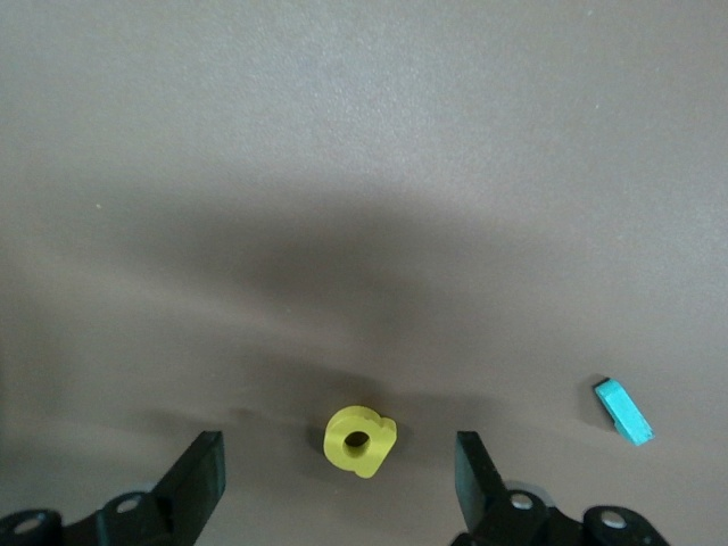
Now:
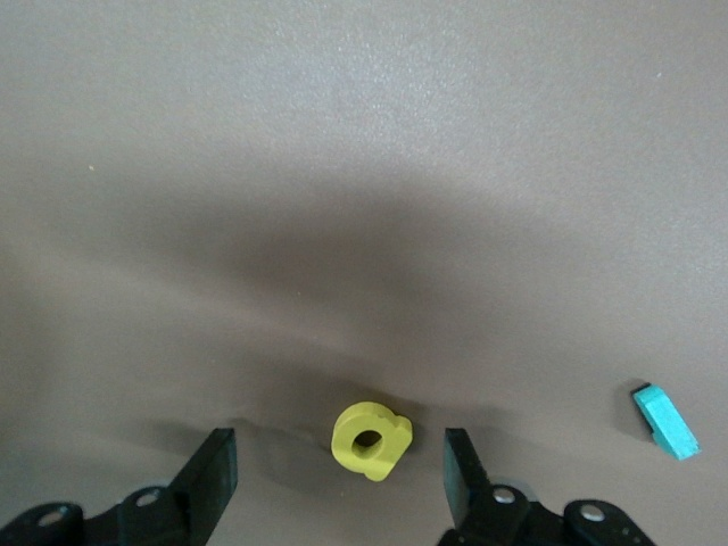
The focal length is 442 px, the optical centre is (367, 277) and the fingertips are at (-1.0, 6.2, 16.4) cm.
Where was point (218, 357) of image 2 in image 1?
[217, 356]
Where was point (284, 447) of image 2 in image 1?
[278, 441]
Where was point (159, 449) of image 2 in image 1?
[161, 439]
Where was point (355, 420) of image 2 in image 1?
[344, 423]
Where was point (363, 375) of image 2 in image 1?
[352, 373]
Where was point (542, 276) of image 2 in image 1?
[507, 285]
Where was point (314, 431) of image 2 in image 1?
[307, 424]
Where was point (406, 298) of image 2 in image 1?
[390, 304]
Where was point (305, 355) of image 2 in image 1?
[298, 357]
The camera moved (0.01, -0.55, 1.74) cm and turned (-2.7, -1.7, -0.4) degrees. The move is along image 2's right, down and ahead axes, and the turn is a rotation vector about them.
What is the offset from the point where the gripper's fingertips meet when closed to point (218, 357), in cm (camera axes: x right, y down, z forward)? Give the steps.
Match in image 1: (217, 356)
Lens distortion: small
Without the rotation = (217, 356) rotated by (2.7, 1.7, 0.4) degrees = (232, 333)
Parallax in y = 333 − 357 = -24 px
Pixels from centre = 333 − 277 = 56 px
Depth = (focal length × move down − pixels from centre × move ahead) / parallax = (442 × (-0.55) − 56 × 1.74) / (-24) = (-243.1 − 97.44) / (-24) = -340.54 / (-24) = 14.2 cm
Right of the camera = (x − centre x) × depth / focal length = (218 − 367) × 14.2 / 442 = -4.8 cm
Down from the camera = (y − centre y) × depth / focal length = (357 − 277) × 14.2 / 442 = 2.6 cm
From the fingertips = (right, down, depth) − fingertips = (-4.8, 2.6, 14.2) − (-1.0, 6.2, 16.4) = (-3.8, -3.6, -2.2) cm
Is that point where the fingertips would close? no
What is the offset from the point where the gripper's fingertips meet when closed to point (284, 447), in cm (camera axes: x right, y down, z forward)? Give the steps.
Match in image 1: (278, 441)
Lens distortion: small
Without the rotation = (278, 441) rotated by (2.7, 1.7, 0.4) degrees = (292, 416)
Parallax in y = 416 − 447 = -31 px
Pixels from centre = 416 − 277 = 139 px
Depth = (focal length × move down − pixels from centre × move ahead) / parallax = (442 × (-0.55) − 139 × 1.74) / (-31) = (-243.1 − 241.86) / (-31) = -484.96 / (-31) = 15.6 cm
Right of the camera = (x − centre x) × depth / focal length = (284 − 367) × 15.6 / 442 = -2.9 cm
Down from the camera = (y − centre y) × depth / focal length = (447 − 277) × 15.6 / 442 = 6.0 cm
From the fingertips = (right, down, depth) − fingertips = (-2.9, 6.0, 15.6) − (-1.0, 6.2, 16.4) = (-1.9, -0.2, -0.8) cm
Is that point where the fingertips would close? yes
